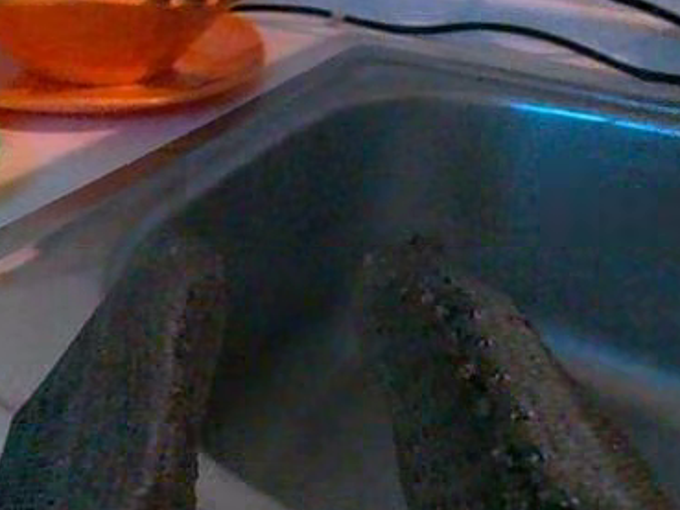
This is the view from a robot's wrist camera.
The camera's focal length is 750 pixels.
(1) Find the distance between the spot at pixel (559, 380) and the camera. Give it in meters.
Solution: About 0.074 metres from the camera.
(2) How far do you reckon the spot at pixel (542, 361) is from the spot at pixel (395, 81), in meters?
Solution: Straight line: 0.402 metres.
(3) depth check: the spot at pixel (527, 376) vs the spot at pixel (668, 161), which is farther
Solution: The spot at pixel (668, 161), it's more distant.
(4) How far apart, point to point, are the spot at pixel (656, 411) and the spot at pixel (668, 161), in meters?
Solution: Straight line: 0.154 metres.
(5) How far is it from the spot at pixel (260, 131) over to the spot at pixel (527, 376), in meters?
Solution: It comes to 0.311 metres.
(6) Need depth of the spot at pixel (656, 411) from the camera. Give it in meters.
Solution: Roughly 0.479 metres from the viewpoint.
